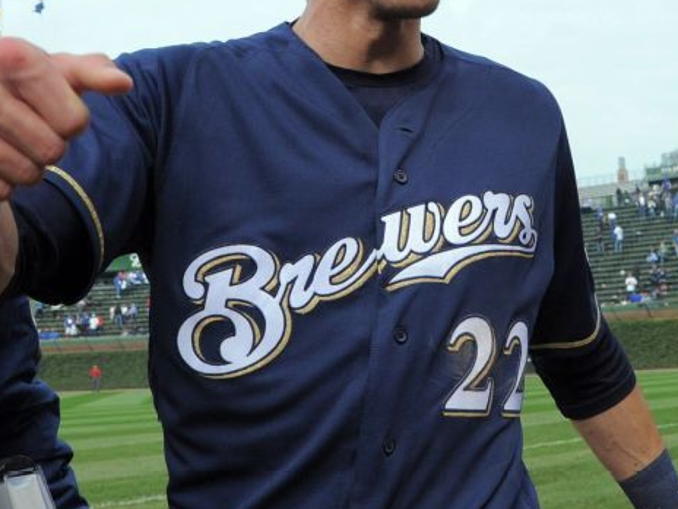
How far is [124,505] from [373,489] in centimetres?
991

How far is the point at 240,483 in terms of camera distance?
1696mm

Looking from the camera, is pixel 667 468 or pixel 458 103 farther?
pixel 667 468

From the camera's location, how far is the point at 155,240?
1744mm

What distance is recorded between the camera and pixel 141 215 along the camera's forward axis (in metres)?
1.71

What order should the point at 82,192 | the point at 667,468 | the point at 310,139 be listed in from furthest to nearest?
1. the point at 667,468
2. the point at 310,139
3. the point at 82,192

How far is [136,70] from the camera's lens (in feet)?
5.77

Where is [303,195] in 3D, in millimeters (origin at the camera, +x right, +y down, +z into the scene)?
(-50, -83, 1744)

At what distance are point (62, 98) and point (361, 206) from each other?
69 centimetres

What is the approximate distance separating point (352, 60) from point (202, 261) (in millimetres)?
459

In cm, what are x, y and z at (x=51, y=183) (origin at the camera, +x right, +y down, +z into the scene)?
(-34, -8, 149)

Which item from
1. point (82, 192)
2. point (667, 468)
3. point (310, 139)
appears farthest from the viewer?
point (667, 468)

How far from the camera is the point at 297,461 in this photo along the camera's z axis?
1659 mm

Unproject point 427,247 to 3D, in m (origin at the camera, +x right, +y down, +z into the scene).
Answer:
(0.13, -0.01, 1.79)

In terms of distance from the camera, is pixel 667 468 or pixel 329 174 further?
pixel 667 468

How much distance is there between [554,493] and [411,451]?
9.46m

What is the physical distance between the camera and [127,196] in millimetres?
1614

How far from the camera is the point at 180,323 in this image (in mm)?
1715

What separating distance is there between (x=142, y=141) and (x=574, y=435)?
1535 cm

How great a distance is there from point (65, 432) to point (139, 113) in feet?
60.7

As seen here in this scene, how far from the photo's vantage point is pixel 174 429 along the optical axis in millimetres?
1747

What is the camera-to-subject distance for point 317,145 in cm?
180
